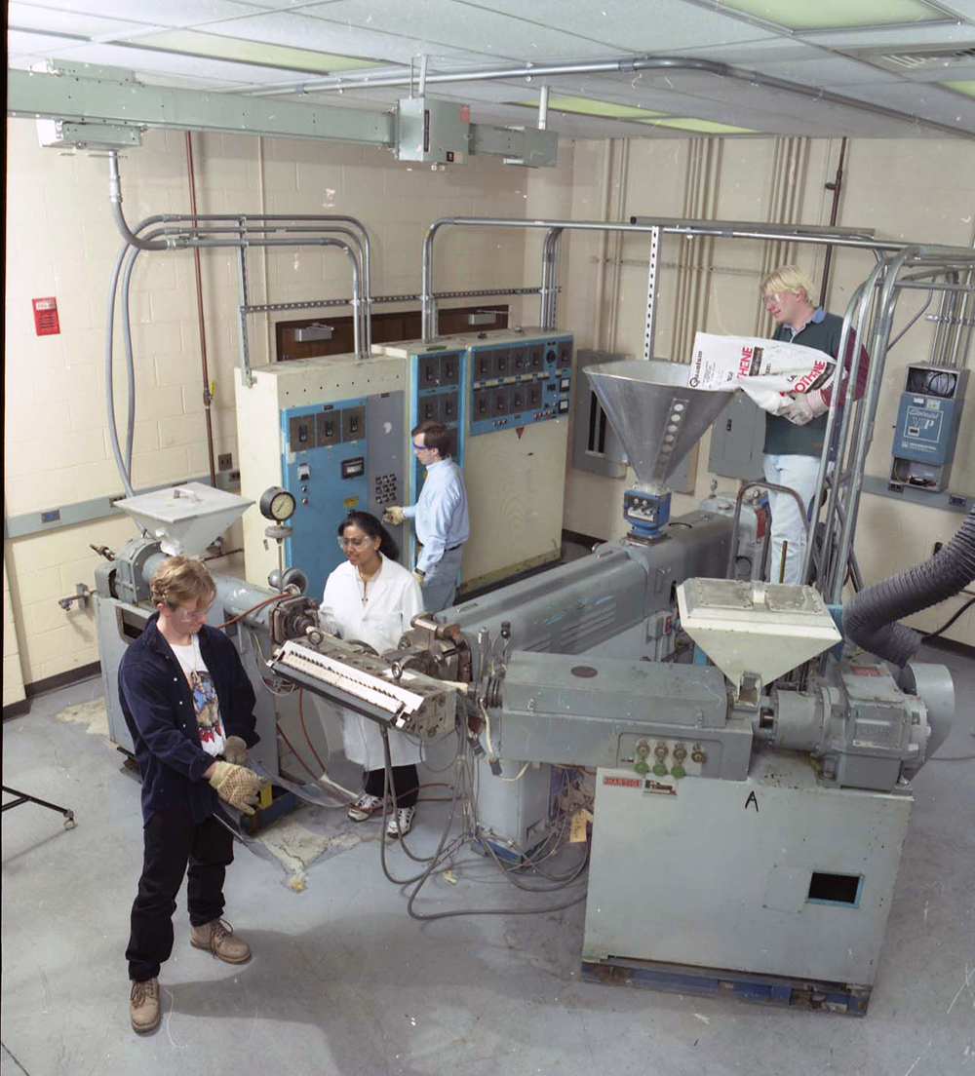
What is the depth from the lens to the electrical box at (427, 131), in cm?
348.2
